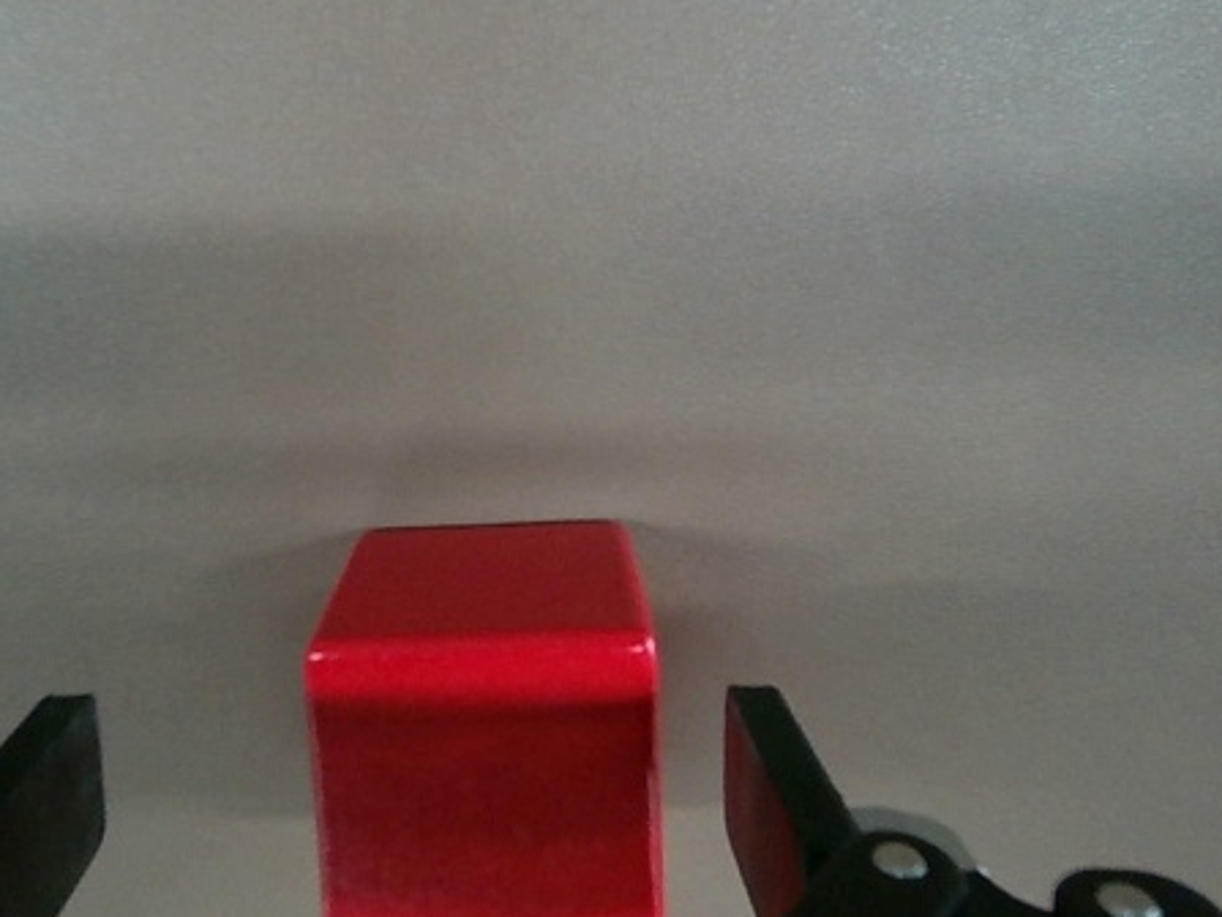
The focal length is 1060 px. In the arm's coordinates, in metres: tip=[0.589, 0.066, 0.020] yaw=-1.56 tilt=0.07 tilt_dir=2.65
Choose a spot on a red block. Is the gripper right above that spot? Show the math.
Red block: at (484, 732)
Spot straight below the gripper: (419, 712)
Offset right in the picture ≈ 0.011 m
Offset up in the picture ≈ 0.006 m
Picture right, in the arm's axes = (cos(yaw), sin(yaw)) = (cos(-1.56), sin(-1.56)) = (0.011, -1.000)
Picture up, in the arm's axes = (-sin(yaw), cos(yaw)) = (1.000, 0.011)
Move = offset right × picture right + offset up × picture up = 0.011 × (0.011, -1.000) + 0.006 × (1.000, 0.011) = (0.006, -0.011) m
Goal = tip + move = (0.589, 0.066) + (0.006, -0.011) = (0.595, 0.055) m
Length of the move = √(0.006² + (-0.011)²) = 0.013 m
Lined up (within 0.02 m)? 0.013 < 0.02, so yes
